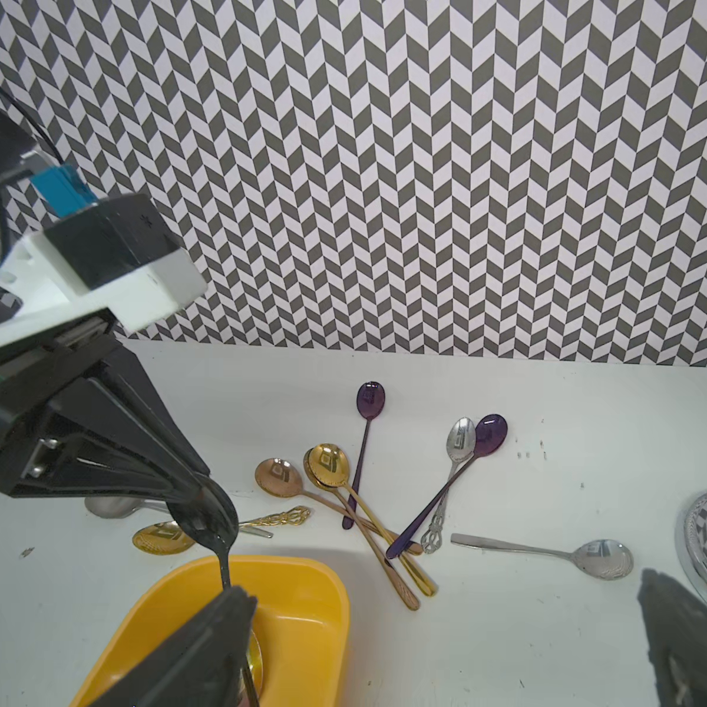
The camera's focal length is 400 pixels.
Question: If I add a logo on one half, which half keeps it off the dark purple spoon at x=493, y=425, right or left?
Answer: left

Question: If the silver spoon at x=603, y=558 were pushed directly toward the centre of the photo, which way would it move in the image, left or right?
Answer: left

Question: If the dark purple spoon at x=493, y=425 is struck on the side facing away from the silver spoon at x=603, y=558, which way does it get knocked from the camera's view, left or right?
Answer: right

